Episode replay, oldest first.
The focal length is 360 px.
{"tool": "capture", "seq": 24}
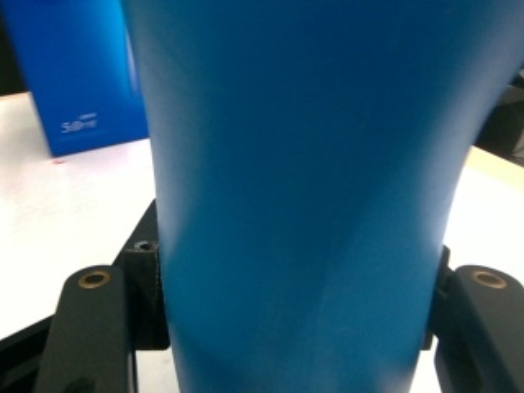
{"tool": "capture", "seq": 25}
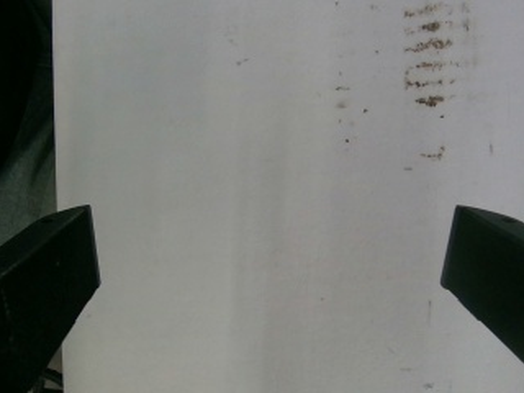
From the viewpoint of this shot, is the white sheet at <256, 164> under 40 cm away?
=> yes
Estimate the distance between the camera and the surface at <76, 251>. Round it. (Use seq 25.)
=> 8 cm
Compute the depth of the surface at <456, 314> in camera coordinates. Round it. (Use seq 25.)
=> 23 cm
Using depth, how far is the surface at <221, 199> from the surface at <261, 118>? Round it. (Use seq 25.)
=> 6 cm
